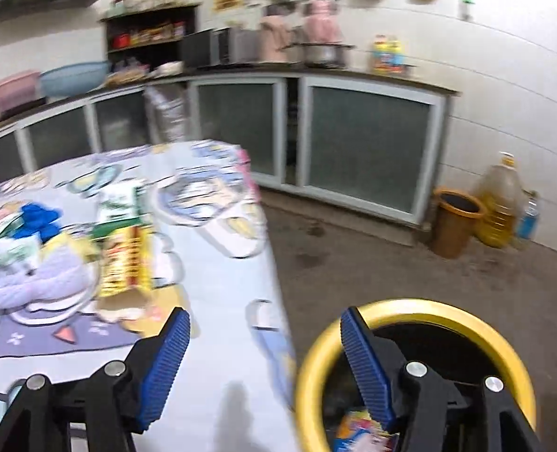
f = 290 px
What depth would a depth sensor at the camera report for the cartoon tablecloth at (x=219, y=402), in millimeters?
Approx. 181 mm.
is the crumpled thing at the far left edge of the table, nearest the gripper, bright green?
No, it's a pale lavender color.
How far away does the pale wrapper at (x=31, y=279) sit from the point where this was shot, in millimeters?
Approx. 234 mm.
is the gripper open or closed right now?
open
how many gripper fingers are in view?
two
